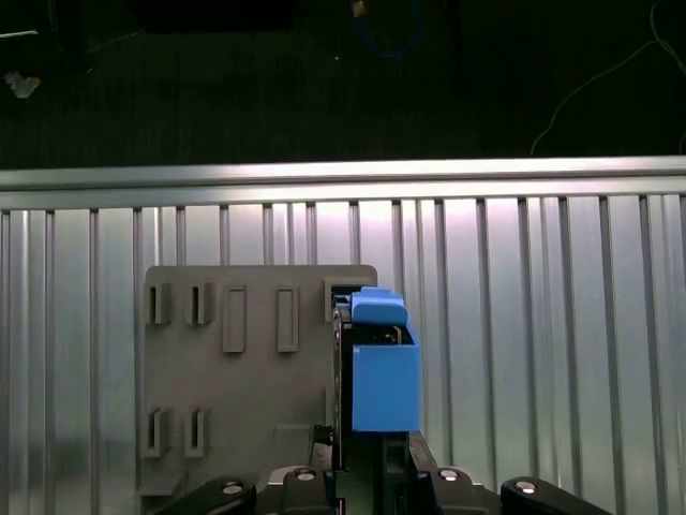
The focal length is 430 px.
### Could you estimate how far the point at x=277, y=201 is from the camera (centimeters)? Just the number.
38.9

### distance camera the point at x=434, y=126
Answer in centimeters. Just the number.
121.1

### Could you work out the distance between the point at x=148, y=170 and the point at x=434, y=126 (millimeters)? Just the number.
984

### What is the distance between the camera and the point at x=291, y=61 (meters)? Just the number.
1.210

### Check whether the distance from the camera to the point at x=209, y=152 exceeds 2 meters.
no

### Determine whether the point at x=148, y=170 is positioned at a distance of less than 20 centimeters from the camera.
no

